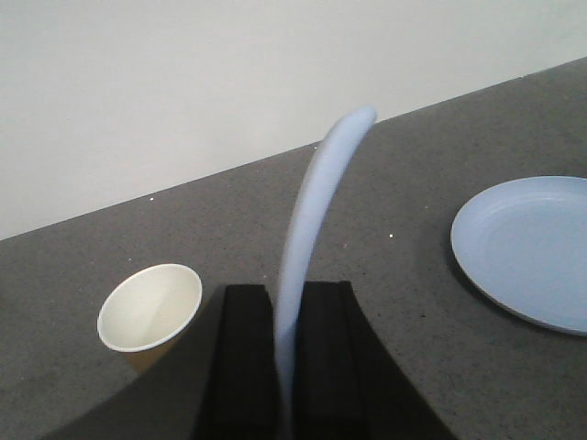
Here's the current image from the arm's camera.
The estimated depth of the point at column 508, row 208 from the camera is 21.2 inches.
The segment joining the point at column 287, row 342 and the point at column 233, row 22 has a length of 25.0 inches.
The depth of the point at column 336, row 262 is 21.5 inches.
The camera is separated from the point at column 326, row 291 by 4.5 inches.
The distance from the camera to the point at column 233, row 22 is 25.9 inches.
The range from the camera to the point at column 404, row 76 is 30.2 inches.
The camera is separated from the point at column 273, row 217 by 25.4 inches.
